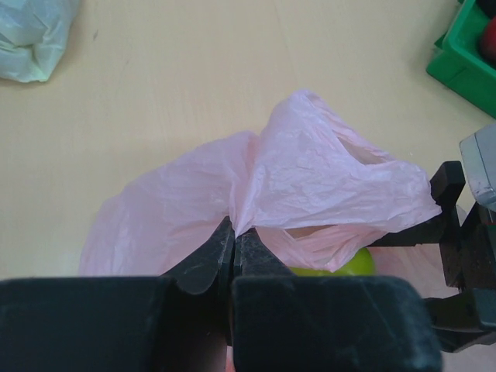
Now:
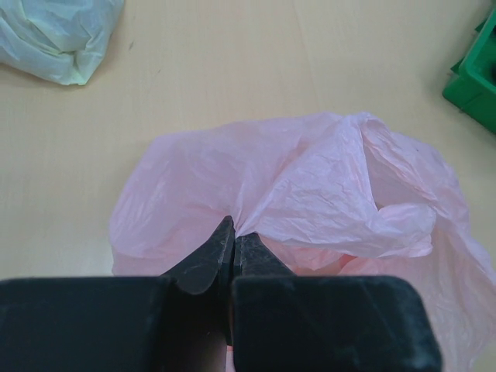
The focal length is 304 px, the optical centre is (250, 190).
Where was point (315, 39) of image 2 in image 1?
[292, 18]
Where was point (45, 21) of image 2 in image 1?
out of view
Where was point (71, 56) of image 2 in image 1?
[28, 50]
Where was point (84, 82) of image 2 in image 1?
[46, 78]
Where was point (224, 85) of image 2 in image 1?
[198, 73]
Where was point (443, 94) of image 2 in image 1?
[427, 71]
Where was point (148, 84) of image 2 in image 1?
[117, 77]
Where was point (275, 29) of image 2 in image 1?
[250, 10]
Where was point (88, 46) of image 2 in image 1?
[46, 38]
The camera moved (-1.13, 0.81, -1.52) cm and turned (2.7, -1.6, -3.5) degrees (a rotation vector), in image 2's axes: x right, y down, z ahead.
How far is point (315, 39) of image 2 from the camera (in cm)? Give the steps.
Match in image 1: (292, 18)
Lens distortion: small
With the camera's turn undone = (292, 18) rotated by (-2.7, 1.6, 3.5) degrees = (309, 39)
Shift in x = 309 - 315 = -6 px, too small to triangulate
Depth by eye ~ 47.0 cm
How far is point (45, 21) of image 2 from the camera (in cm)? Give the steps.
Match in image 1: out of view, so can't triangulate
Depth by eye ~ 32.0 cm
